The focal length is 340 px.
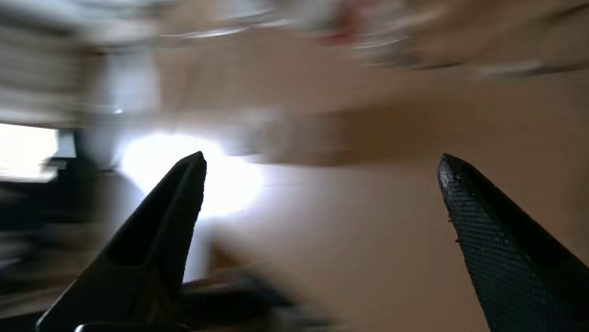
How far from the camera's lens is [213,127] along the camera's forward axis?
2.653ft

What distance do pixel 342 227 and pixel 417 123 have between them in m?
0.18

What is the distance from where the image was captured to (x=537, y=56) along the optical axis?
0.993 ft

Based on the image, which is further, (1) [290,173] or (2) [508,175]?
(1) [290,173]

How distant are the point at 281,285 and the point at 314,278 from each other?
9.1 cm

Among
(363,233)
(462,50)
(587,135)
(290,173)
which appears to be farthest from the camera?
(290,173)

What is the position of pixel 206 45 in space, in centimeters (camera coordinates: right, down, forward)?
(-21.3, -29.1, 82.3)

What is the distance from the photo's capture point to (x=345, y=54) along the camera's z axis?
1.611 feet

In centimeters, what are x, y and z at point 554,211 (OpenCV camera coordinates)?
(22.7, 3.9, 28.9)

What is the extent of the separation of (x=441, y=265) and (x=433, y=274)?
0.050 ft

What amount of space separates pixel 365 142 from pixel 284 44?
26.7cm

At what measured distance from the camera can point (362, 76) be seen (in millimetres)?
464

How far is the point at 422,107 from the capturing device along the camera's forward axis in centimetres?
39.1

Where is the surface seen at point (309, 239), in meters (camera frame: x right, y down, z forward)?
(0.024, 0.117, 0.535)

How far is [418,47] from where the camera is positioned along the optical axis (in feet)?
1.30

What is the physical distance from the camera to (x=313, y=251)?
1.730ft

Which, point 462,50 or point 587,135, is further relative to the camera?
point 462,50

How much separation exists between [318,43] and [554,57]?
32.5 centimetres

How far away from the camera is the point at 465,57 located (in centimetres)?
35.4

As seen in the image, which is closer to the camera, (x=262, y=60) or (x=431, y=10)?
(x=431, y=10)

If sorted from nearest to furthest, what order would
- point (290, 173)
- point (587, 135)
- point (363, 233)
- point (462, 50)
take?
1. point (587, 135)
2. point (462, 50)
3. point (363, 233)
4. point (290, 173)

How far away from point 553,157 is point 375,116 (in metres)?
0.20

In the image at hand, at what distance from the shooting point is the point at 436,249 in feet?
1.21
